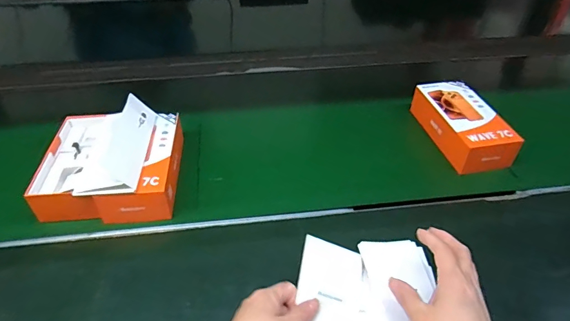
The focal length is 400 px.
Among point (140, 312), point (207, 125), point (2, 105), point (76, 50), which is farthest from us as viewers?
point (76, 50)

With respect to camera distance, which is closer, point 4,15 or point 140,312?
point 140,312

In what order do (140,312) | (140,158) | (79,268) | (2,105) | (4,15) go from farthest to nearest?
(4,15), (2,105), (140,158), (79,268), (140,312)

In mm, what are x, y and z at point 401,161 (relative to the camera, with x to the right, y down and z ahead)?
(186, 2, 632)

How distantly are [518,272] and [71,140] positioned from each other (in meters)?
0.664

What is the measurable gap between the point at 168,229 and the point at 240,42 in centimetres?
109.7

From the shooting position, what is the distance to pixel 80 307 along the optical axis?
1.495ft

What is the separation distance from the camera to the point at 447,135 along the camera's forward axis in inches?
24.90

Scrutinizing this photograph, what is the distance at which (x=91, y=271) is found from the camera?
1.603 ft

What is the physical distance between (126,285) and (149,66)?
1.878ft

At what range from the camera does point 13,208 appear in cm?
63.9

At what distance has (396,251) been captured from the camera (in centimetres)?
44.0

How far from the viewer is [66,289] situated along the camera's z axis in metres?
0.472

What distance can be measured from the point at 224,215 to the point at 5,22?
118.6 cm

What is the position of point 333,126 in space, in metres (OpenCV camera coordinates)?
(0.084, -0.061, 0.693)

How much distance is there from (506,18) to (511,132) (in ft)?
5.152

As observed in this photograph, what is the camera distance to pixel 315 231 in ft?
1.760

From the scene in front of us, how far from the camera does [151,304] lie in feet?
1.484

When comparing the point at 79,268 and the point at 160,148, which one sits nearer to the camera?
the point at 79,268

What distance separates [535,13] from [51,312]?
5.190 feet

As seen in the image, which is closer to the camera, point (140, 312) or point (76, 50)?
point (140, 312)

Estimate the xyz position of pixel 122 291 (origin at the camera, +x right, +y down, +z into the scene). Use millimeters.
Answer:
(-190, 154, 464)

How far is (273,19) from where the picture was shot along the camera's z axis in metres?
1.492
